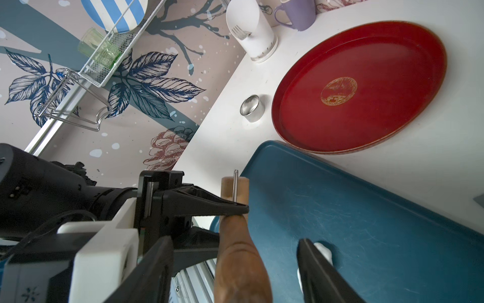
Prompt: I wonder which is closer to the gripper fingertips, the blue tray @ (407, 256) or the wooden rolling pin.
Response: The wooden rolling pin

Prompt: what is distance of the red plate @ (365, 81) to the camera
In centimetres, please.
Response: 34.0 cm

Prompt: Should the gripper go up or down in the onboard camera view so it's aimed squarely at the red plate?
Response: Up

Prompt: Camera view: the red plate left or right of the gripper?
Response: Right

